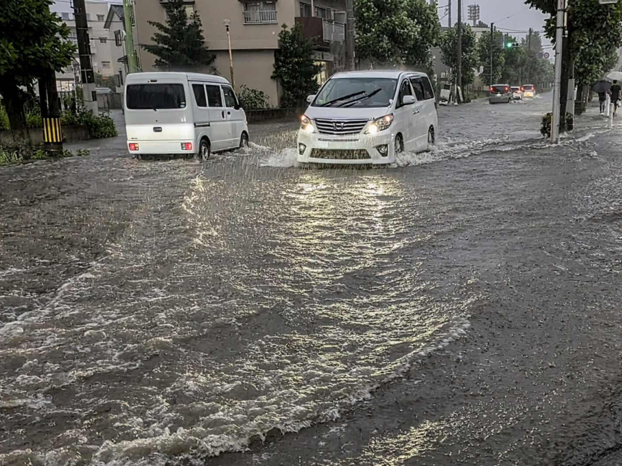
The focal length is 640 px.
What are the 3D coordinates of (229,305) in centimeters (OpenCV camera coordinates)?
(-65, 58, 503)

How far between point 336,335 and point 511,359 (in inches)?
45.8

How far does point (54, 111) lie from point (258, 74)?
20504 mm

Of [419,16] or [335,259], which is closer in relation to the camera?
[335,259]

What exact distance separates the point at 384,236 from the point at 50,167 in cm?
974

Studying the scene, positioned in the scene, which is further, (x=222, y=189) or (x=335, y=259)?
(x=222, y=189)

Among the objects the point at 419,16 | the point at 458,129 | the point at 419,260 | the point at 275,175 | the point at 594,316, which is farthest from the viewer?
the point at 419,16

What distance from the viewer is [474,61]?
59.5m

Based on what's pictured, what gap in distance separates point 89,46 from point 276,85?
55.1 feet

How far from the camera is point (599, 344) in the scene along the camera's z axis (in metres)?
4.25

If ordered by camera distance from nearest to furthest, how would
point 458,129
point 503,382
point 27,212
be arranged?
point 503,382 → point 27,212 → point 458,129

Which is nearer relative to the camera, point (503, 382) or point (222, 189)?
point (503, 382)

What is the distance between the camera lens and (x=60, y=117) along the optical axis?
63.0ft

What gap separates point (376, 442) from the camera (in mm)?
3131

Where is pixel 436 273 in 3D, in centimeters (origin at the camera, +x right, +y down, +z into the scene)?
(114, 37, 580)

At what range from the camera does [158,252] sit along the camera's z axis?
264 inches

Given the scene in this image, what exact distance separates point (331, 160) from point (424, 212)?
420 centimetres

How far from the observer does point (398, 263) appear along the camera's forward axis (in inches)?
242

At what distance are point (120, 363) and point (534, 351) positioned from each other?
2.65 metres

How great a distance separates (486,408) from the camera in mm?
3456

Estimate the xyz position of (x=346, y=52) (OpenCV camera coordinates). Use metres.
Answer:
(1.36, -6.88, 24.28)

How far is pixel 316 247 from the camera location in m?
6.77

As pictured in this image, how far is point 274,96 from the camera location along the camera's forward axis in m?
35.6
